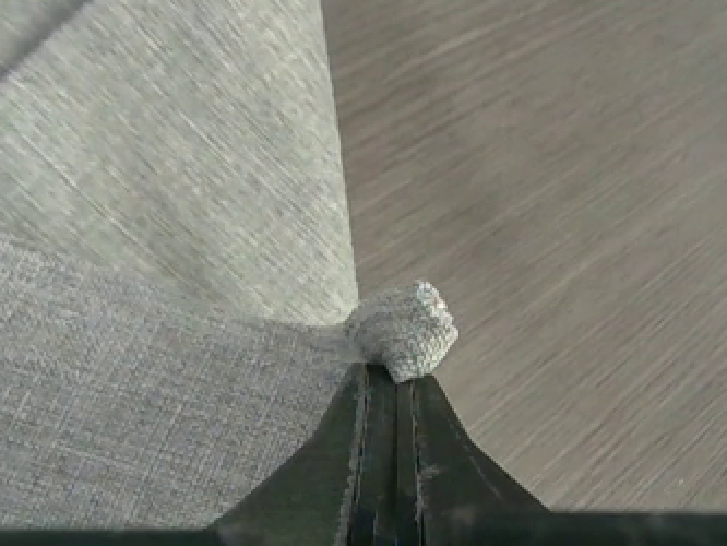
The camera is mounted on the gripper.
[request] Which of these two is further from the camera: the surface at (29,199), the surface at (424,221)?
[reply] The surface at (424,221).
[request] I'd like to know which is nearer the camera: the surface at (568,44) or the surface at (42,499).
[reply] The surface at (42,499).
[request] How far is the surface at (97,44) from me, looking through this camera? In millimetres, please.
[reply] 184 mm.
[request] How far is the surface at (568,44) to the surface at (522,440)? In millimetres, please.
[reply] 131 mm.
[request] Where along the depth axis is the surface at (522,440), counting from the camera? In millimetres, please.
[reply] 263 mm.
[request] What depth would a depth sensor at the camera report for the surface at (516,99)? In millimetres, please.
[reply] 269 mm.
